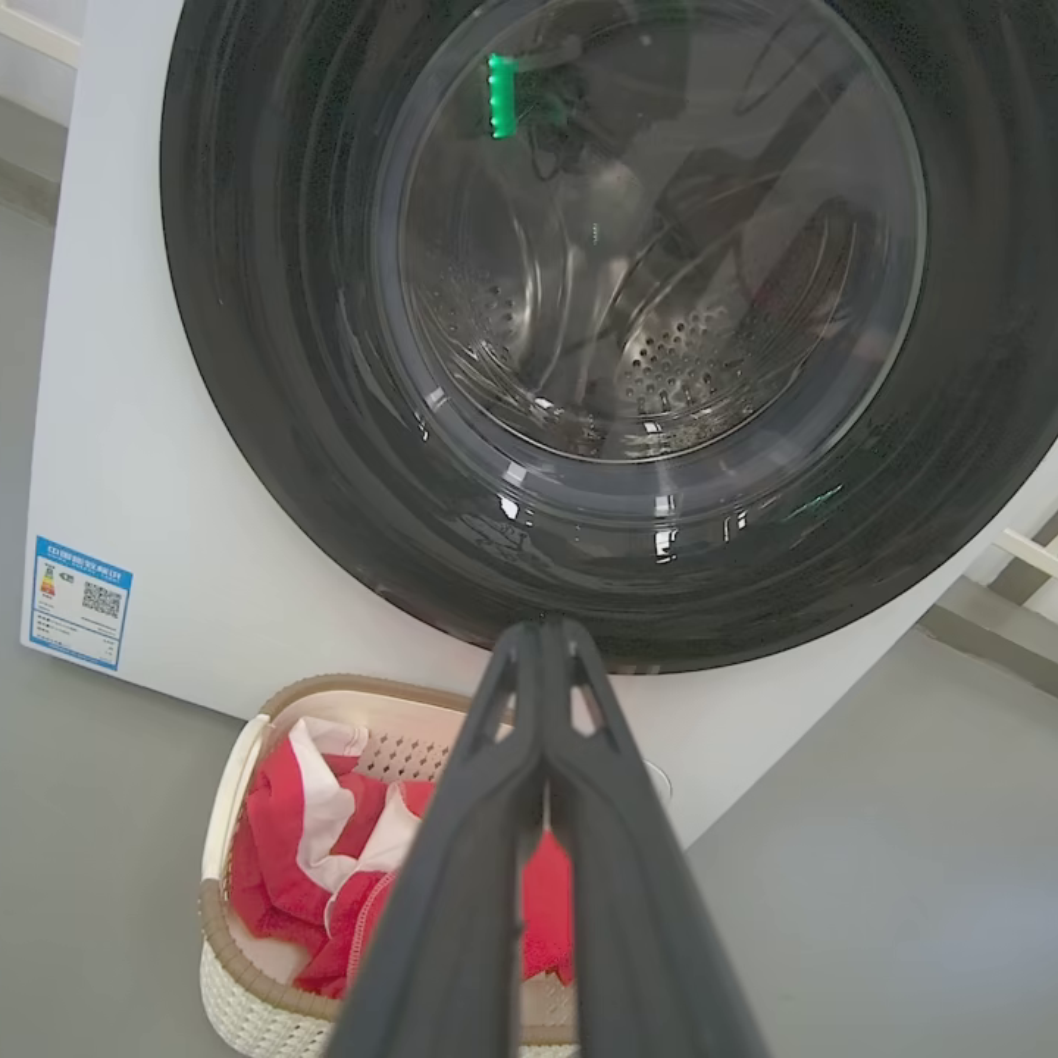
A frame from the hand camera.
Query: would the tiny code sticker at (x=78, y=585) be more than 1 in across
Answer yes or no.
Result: Yes
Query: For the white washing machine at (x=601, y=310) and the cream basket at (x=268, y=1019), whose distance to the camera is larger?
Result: The white washing machine
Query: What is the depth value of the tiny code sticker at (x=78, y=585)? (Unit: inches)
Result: Around 18.8 in
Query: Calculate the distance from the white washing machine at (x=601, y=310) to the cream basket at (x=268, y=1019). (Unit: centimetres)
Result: Around 39.1 cm
